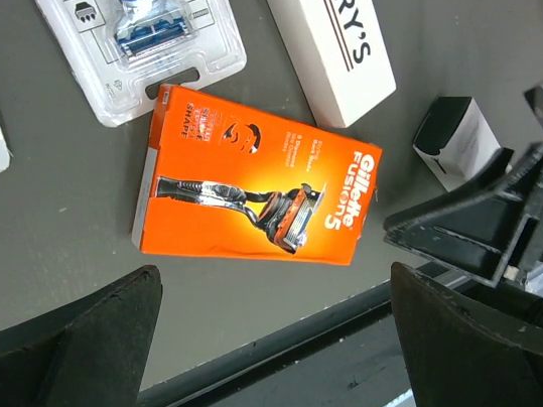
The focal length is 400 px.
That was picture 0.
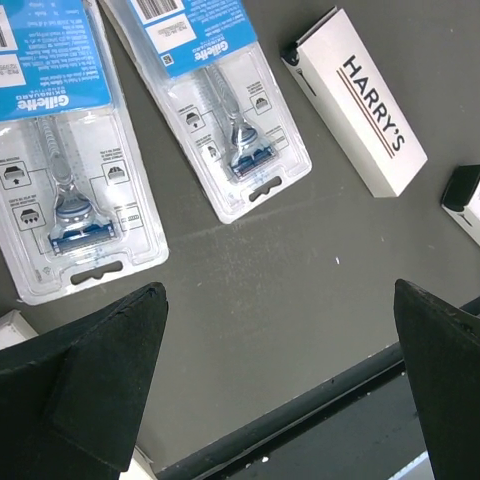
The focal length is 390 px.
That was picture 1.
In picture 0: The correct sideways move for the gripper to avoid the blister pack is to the right.
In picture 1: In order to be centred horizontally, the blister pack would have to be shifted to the right.
